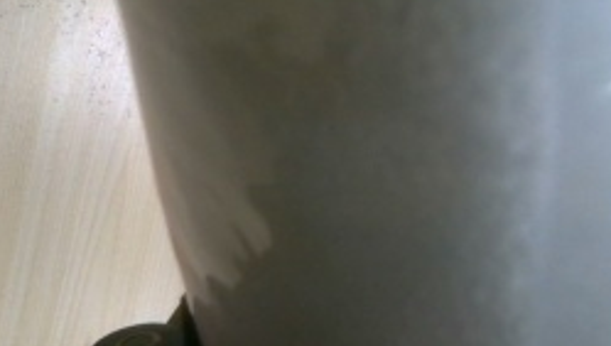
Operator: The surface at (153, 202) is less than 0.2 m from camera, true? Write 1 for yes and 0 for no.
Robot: 0
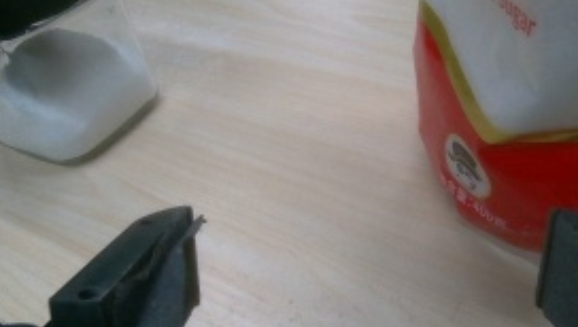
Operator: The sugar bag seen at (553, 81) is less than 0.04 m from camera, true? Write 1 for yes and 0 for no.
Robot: 0
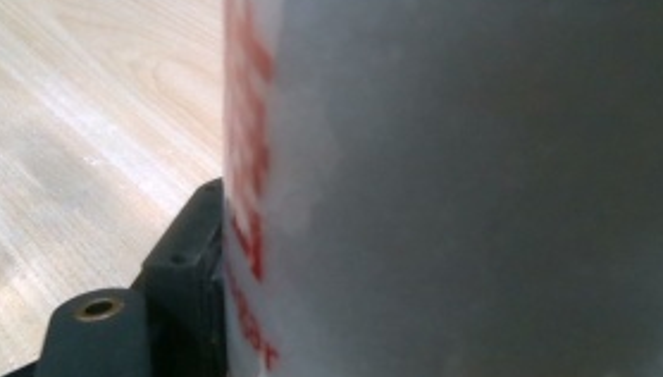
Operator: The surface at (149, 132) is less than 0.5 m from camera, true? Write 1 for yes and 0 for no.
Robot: 1
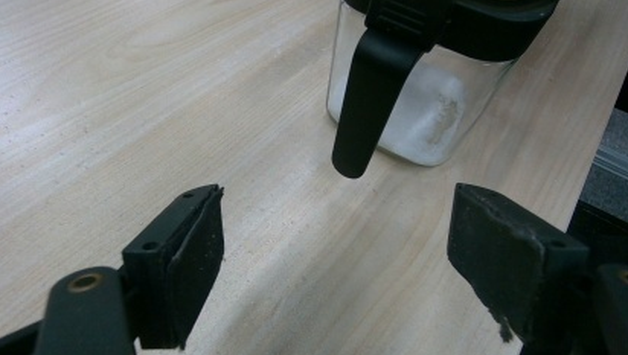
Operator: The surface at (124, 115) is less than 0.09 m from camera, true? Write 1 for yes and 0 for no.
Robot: 0
